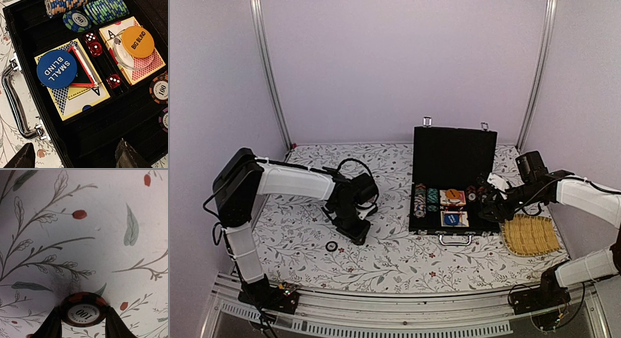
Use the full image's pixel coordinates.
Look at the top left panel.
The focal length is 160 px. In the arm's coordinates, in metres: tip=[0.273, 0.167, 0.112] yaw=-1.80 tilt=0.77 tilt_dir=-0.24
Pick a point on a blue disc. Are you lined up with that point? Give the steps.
Blue disc: pixel (57, 70)
Where the gripper would land if it went straight down: (75, 137)
Offset right in the picture ≈ -0.020 m
Offset up in the picture ≈ 0.077 m
Picture right, in the arm's axes = (cos(yaw), sin(yaw)) = (cos(-1.80), sin(-1.80)) = (-0.227, -0.974)
Picture up, in the arm's axes = (-sin(yaw), cos(yaw)) = (0.974, -0.227)
Move = offset right × picture right + offset up × picture up = -0.020 × (-0.227, -0.974) + 0.077 × (0.974, -0.227) = (0.080, 0.002) m
Goal = tip + move = (0.273, 0.167) + (0.080, 0.002) = (0.353, 0.169) m
Distance to move = √(0.080² + 0.002²) = 0.080 m
Lined up (within 0.02 m)? 0.080 ≥ 0.02, so no
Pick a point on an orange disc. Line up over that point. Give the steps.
Orange disc: pixel (137, 42)
Where the gripper would land if it went straight down: (75, 137)
Offset right in the picture ≈ 0.084 m
Offset up in the picture ≈ 0.115 m
Picture right, in the arm's axes = (cos(yaw), sin(yaw)) = (cos(-1.80), sin(-1.80)) = (-0.227, -0.974)
Picture up, in the arm's axes = (-sin(yaw), cos(yaw)) = (0.974, -0.227)
Move = offset right × picture right + offset up × picture up = 0.084 × (-0.227, -0.974) + 0.115 × (0.974, -0.227) = (0.093, -0.108) m
Goal = tip + move = (0.273, 0.167) + (0.093, -0.108) = (0.366, 0.059) m
Distance to move = √(0.093² + (-0.108)²) = 0.143 m
Already lined up (within 0.02 m)? 0.143 ≥ 0.02, so no
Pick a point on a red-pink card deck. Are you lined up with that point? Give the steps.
Red-pink card deck: pixel (149, 64)
Where the gripper would land if it went straight down: (75, 137)
Offset right in the picture ≈ 0.103 m
Offset up in the picture ≈ 0.088 m
Picture right, in the arm's axes = (cos(yaw), sin(yaw)) = (cos(-1.80), sin(-1.80)) = (-0.227, -0.974)
Picture up, in the arm's axes = (-sin(yaw), cos(yaw)) = (0.974, -0.227)
Move = offset right × picture right + offset up × picture up = 0.103 × (-0.227, -0.974) + 0.088 × (0.974, -0.227) = (0.062, -0.120) m
Goal = tip + move = (0.273, 0.167) + (0.062, -0.120) = (0.335, 0.047) m
Distance to move = √(0.062² + (-0.120)²) = 0.135 m
Lined up (within 0.02 m)? 0.135 ≥ 0.02, so no
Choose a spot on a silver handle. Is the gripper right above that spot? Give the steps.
Silver handle: pixel (14, 99)
Where the gripper would land if it went straight down: (75, 137)
Offset right in the picture ≈ -0.083 m
Offset up in the picture ≈ 0.048 m
Picture right, in the arm's axes = (cos(yaw), sin(yaw)) = (cos(-1.80), sin(-1.80)) = (-0.227, -0.974)
Picture up, in the arm's axes = (-sin(yaw), cos(yaw)) = (0.974, -0.227)
Move = offset right × picture right + offset up × picture up = -0.083 × (-0.227, -0.974) + 0.048 × (0.974, -0.227) = (0.066, 0.070) m
Goal = tip + move = (0.273, 0.167) + (0.066, 0.070) = (0.339, 0.237) m
Distance to move = √(0.066² + 0.070²) = 0.096 m
Lined up (within 0.02 m)? 0.096 ≥ 0.02, so no
